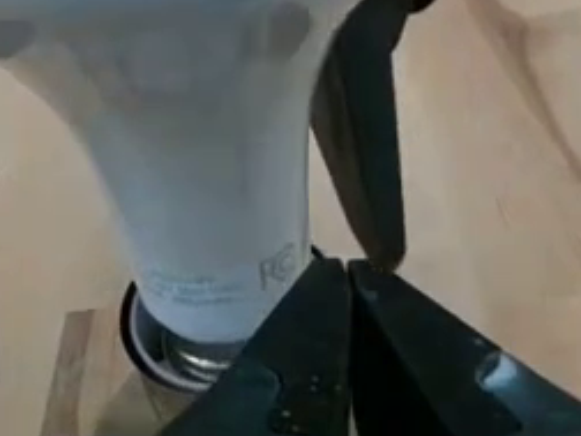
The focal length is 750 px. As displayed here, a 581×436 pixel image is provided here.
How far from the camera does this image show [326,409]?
6.5 cm

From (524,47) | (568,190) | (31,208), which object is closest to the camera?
(568,190)

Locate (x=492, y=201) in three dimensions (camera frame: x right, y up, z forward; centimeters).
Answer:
(6.6, 0.6, 24.6)

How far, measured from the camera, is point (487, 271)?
0.226 meters

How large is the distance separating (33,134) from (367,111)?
7.43 inches

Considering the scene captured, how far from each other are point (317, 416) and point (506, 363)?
0.87 inches

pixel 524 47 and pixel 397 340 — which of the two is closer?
pixel 397 340

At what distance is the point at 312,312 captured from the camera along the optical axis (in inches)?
3.41

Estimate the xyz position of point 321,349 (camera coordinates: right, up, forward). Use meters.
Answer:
(0.003, -0.013, 0.077)

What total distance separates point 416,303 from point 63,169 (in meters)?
0.222

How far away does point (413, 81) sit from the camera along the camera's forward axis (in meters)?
0.299

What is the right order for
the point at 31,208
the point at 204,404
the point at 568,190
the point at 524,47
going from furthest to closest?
the point at 524,47 → the point at 31,208 → the point at 568,190 → the point at 204,404

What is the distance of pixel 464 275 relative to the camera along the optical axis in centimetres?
22.6

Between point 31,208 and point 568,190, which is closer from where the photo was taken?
point 568,190

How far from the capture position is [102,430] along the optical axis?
20.3 cm

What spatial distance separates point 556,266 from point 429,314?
152mm

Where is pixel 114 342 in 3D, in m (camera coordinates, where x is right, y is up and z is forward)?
(-0.052, -0.036, 0.224)

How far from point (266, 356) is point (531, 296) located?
16.0cm

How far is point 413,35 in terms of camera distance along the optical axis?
1.059 ft

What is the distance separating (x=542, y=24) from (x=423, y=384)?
281 millimetres

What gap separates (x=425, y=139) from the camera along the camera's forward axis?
0.893 feet

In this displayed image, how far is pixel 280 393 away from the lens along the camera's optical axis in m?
0.067

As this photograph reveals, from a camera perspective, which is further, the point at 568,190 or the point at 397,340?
the point at 568,190
